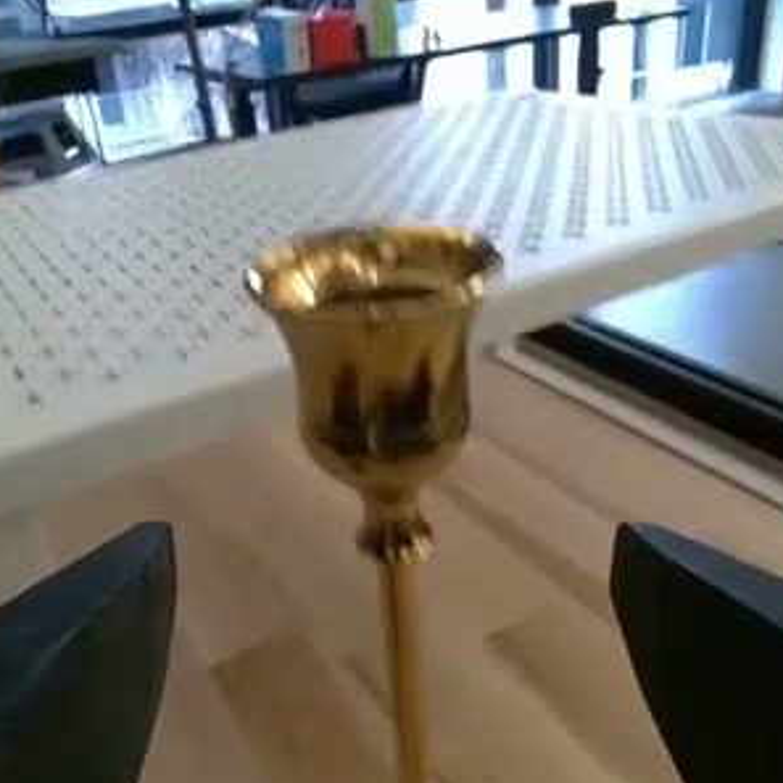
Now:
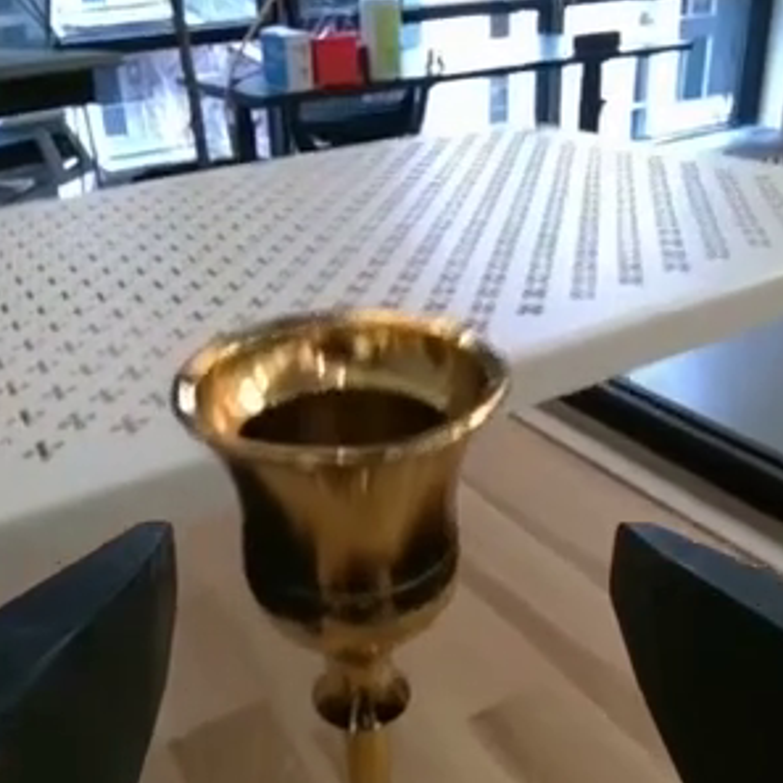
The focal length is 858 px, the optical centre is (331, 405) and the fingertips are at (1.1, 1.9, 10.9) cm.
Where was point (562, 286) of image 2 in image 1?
[556, 228]
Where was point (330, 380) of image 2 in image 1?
[365, 278]
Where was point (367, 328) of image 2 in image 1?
[392, 236]
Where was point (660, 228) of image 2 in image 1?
[646, 175]
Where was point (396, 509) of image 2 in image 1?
[420, 358]
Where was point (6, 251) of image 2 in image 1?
[46, 221]
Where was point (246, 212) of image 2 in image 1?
[262, 179]
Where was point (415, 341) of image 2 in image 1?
[430, 243]
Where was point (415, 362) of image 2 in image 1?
[430, 258]
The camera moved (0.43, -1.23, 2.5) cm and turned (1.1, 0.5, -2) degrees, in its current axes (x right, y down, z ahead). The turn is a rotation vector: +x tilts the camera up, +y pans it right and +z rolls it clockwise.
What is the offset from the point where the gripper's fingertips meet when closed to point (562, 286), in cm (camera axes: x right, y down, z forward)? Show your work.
Match in image 1: (556, 228)
Lens distortion: small
Corrected for the turn = (556, 228) rotated by (-1.1, -0.5, 2) degrees = (553, 253)
Parallax in y = 253 - 286 = -33 px
Pixels from centre = 253 - 405 = -152 px
Depth = (focal length * move down - pixels from centre * move ahead) / parallax = (858 * (-1.23) - (-152) * 2.5) / (-33) = (-1055.34 - (-380)) / (-33) = -675.34 / (-33) = 20.5 cm
Right of the camera = (x - centre x) * depth / focal length = (562 - 331) * 20.5 / 858 = 5.5 cm
Down from the camera = (y - centre y) * depth / focal length = (286 - 405) * 20.5 / 858 = -2.8 cm
Offset = (right, down, depth) - fingertips = (5.5, -2.8, 20.5) - (1.1, 1.9, 10.9) = (4.4, -4.7, 9.6) cm
If I closed now, would that point be between the fingertips? no
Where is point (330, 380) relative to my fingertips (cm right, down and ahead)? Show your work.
Match in image 1: (365, 278)
Lens distortion: small
Corrected for the turn = (365, 278) rotated by (-1.1, -0.5, 2) degrees = (362, 296)
Parallax in y = 296 - 380 = -84 px
Pixels from centre = 296 - 405 = -109 px
Depth = (focal length * move down - pixels from centre * move ahead) / parallax = (858 * (-1.23) - (-109) * 2.5) / (-84) = (-1055.34 - (-272.5)) / (-84) = -782.84 / (-84) = 9.3 cm
Right of the camera = (x - centre x) * depth / focal length = (330 - 331) * 9.3 / 858 = 0.0 cm
Down from the camera = (y - centre y) * depth / focal length = (380 - 405) * 9.3 / 858 = -0.3 cm
Offset = (right, down, depth) - fingertips = (0.0, -0.3, 9.3) - (1.1, 1.9, 10.9) = (-1.1, -2.2, -1.6) cm
If I closed now, would that point be between the fingertips? no
